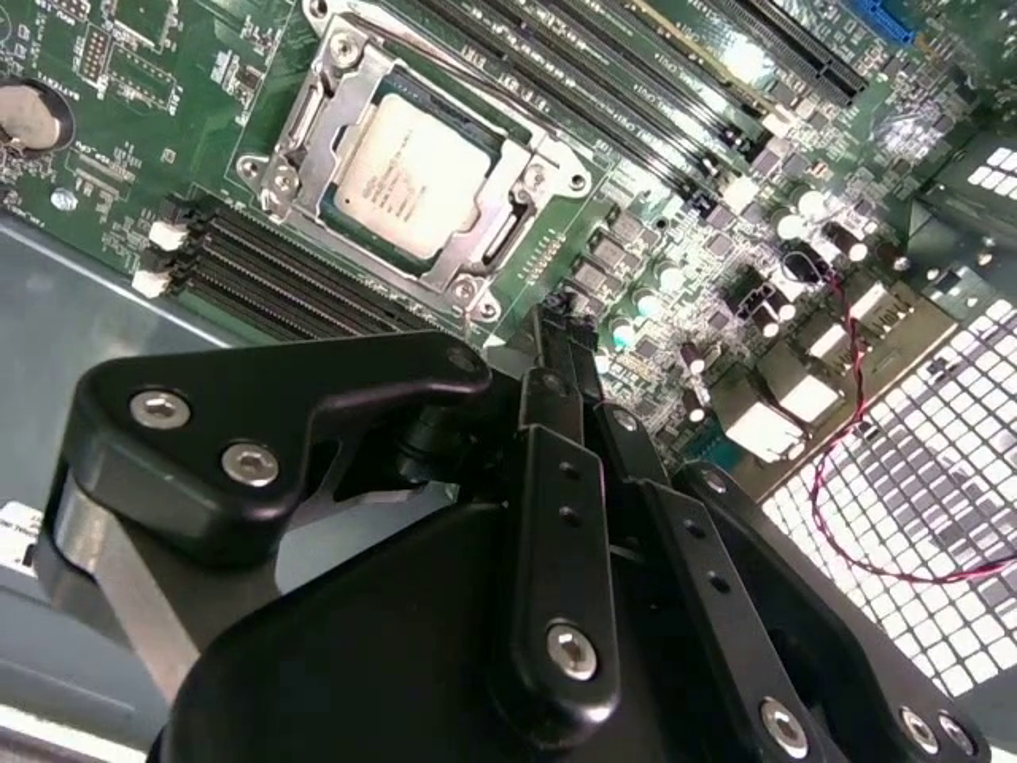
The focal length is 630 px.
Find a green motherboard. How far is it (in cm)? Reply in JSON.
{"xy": [638, 162], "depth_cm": 20.3}
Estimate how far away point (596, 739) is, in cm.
6.3
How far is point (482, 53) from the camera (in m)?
0.188
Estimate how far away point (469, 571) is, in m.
0.077
